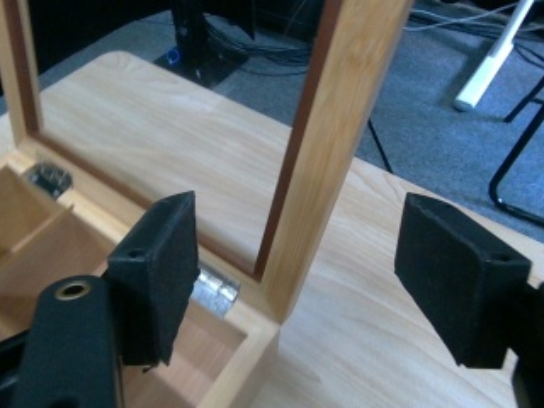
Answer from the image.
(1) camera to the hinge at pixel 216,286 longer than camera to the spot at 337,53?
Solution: yes
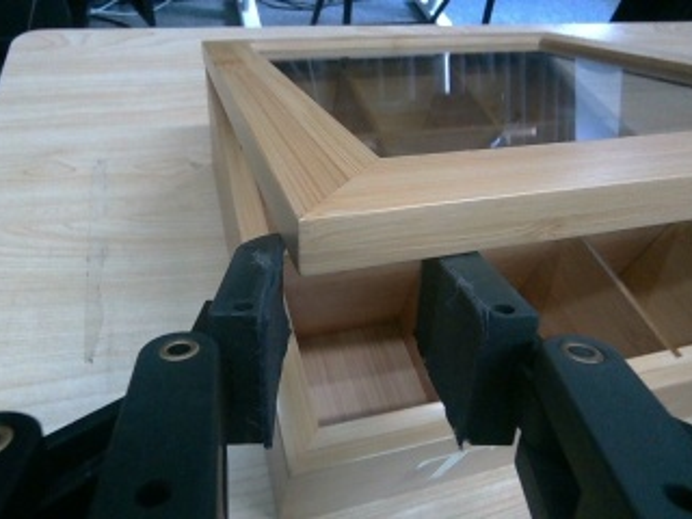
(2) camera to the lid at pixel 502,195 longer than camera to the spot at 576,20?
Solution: no
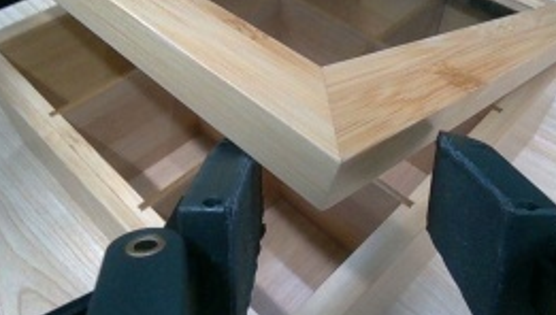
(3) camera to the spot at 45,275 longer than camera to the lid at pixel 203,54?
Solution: yes
